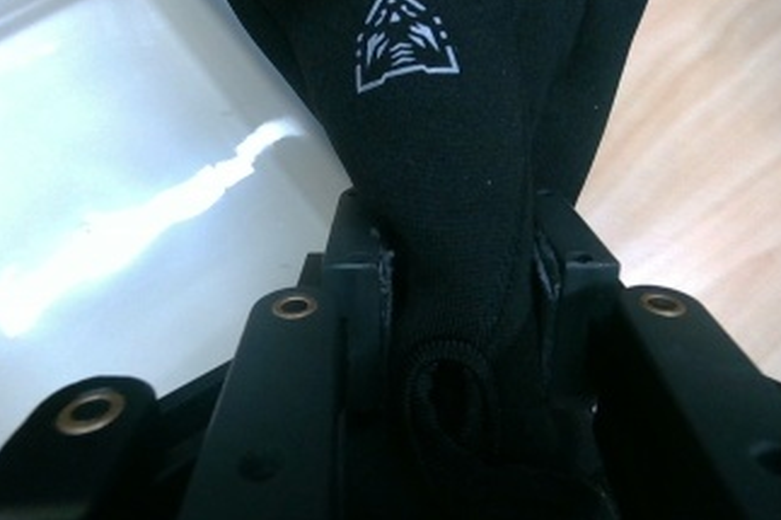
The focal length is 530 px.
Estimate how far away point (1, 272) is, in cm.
23.0
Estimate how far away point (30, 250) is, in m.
0.234
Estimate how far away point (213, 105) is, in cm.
26.0
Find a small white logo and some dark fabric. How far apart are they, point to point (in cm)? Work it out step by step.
Small white logo: pixel (402, 39), depth ≈ 8.8 cm
Dark fabric: pixel (443, 47), depth ≈ 8.7 cm
Gap in the image plane ≈ 0.7 cm
Depth gap = 8.8 − 8.7 = 0.1 cm
Straight-line distance = √(gap in the image plane² + depth gap²) = √(0.7² + 0.1²) = 0.7 cm
